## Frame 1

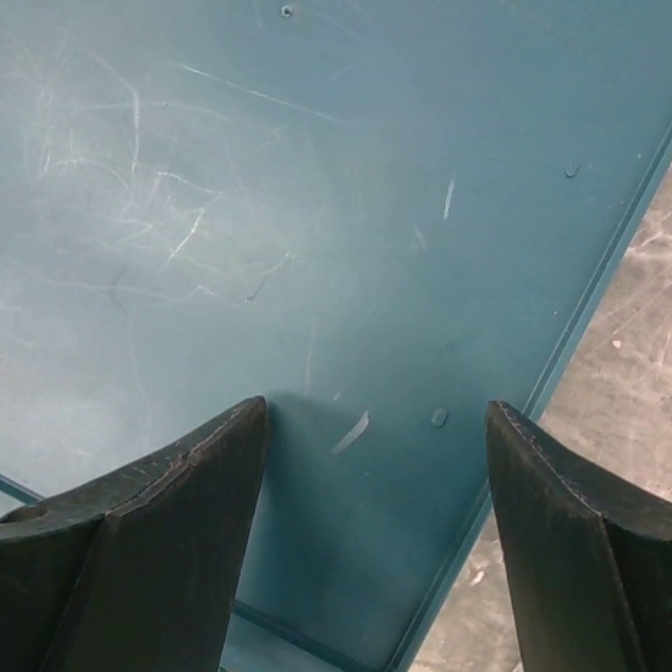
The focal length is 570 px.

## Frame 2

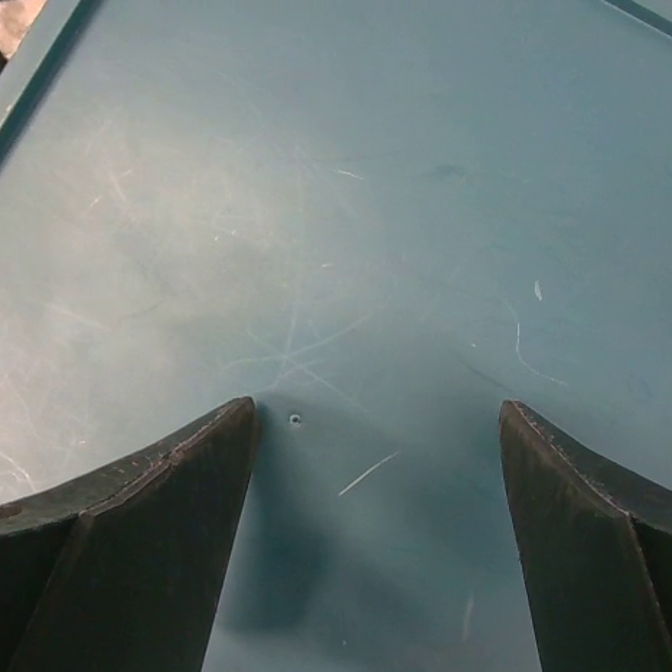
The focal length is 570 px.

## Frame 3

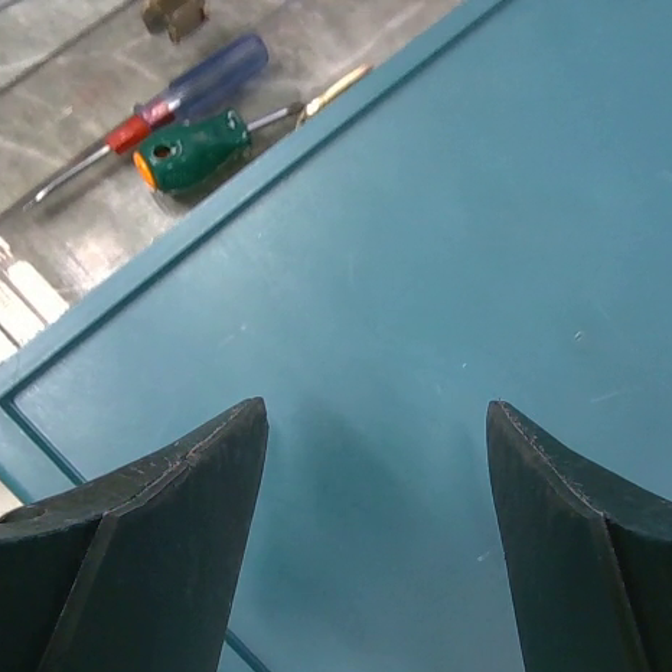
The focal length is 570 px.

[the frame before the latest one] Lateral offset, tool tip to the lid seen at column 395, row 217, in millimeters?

right by 6 millimeters

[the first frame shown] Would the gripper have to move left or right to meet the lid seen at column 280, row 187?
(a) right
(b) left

b

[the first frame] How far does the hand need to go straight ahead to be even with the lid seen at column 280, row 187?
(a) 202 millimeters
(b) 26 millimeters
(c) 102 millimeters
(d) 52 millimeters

d

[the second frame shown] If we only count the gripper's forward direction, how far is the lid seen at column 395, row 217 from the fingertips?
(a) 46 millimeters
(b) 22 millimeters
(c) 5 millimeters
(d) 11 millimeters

a

